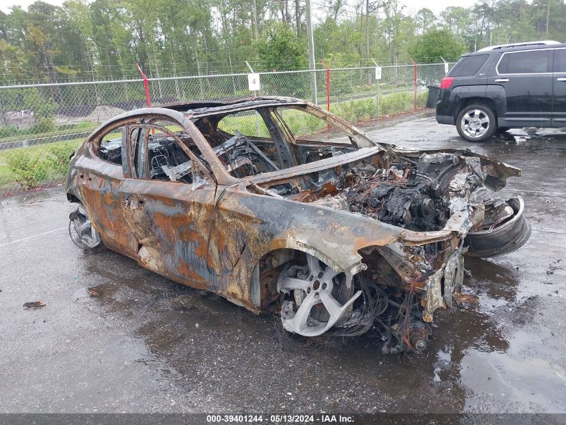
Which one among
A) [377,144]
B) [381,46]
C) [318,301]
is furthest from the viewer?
[381,46]

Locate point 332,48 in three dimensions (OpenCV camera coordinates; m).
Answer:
(4.11, -13.51, 36.84)

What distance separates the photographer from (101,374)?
3.16m

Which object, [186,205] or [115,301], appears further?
[115,301]

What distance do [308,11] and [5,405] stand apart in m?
15.4

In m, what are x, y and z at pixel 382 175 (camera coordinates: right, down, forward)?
(0.88, -0.33, 3.98)

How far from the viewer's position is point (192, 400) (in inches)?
111

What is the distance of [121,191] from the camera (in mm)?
4196

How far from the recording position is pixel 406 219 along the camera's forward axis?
3236 mm

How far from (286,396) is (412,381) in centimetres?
81

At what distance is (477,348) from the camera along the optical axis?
3163 millimetres

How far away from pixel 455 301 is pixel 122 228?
3.06 metres

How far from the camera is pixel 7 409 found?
2857 millimetres

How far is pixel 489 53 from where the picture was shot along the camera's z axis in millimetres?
9887

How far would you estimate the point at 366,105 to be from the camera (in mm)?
15654

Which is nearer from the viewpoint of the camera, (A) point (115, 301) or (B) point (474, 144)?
(A) point (115, 301)

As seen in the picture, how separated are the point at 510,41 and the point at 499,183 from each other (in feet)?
221

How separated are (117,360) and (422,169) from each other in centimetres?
316

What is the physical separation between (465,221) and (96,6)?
49.4m

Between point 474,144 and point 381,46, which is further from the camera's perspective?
point 381,46

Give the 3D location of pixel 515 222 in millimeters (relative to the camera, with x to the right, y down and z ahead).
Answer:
(2069, 90, 3987)

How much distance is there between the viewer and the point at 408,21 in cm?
5058

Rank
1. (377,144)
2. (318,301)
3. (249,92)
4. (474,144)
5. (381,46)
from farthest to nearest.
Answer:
(381,46)
(249,92)
(474,144)
(377,144)
(318,301)
